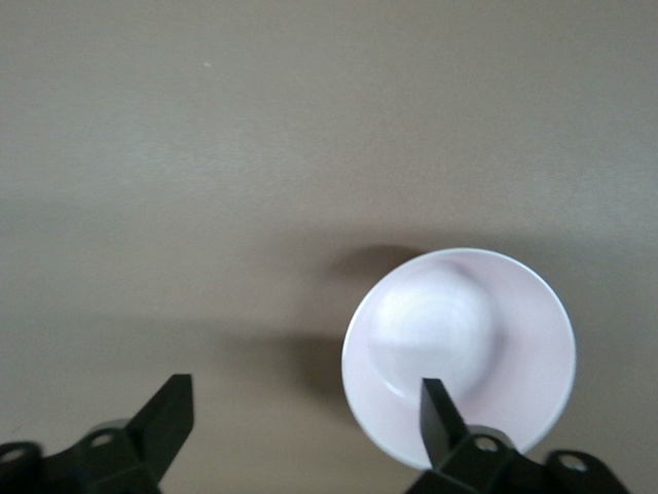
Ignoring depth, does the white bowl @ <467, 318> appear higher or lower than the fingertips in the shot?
Higher.
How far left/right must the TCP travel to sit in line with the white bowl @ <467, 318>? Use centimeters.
Right: 9.2 cm.
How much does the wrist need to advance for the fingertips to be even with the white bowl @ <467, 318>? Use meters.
0.079 m.
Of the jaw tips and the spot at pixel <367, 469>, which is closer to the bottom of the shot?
The spot at pixel <367, 469>.
